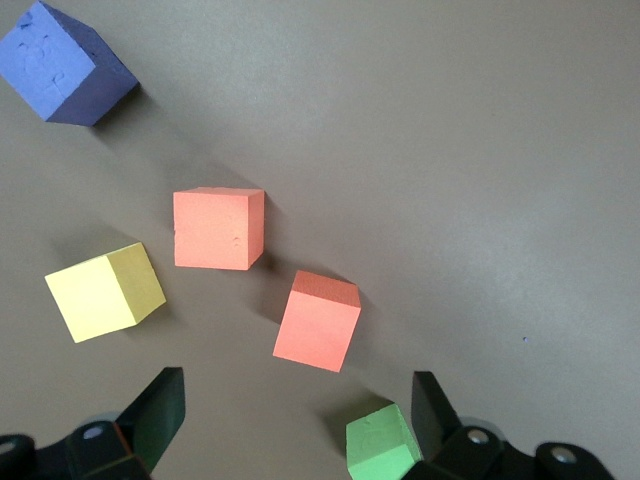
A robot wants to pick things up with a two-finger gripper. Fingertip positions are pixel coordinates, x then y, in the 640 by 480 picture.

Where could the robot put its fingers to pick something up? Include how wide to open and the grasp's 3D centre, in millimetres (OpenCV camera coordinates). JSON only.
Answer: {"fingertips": [[74, 253], [145, 322]], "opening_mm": 89, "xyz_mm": [-195, 41, 353]}

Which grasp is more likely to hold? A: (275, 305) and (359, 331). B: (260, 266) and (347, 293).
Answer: A

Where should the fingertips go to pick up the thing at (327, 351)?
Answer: [[274, 305], [360, 329]]

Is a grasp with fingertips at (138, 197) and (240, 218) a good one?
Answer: No

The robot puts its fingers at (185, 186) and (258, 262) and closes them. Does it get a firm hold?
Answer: Yes

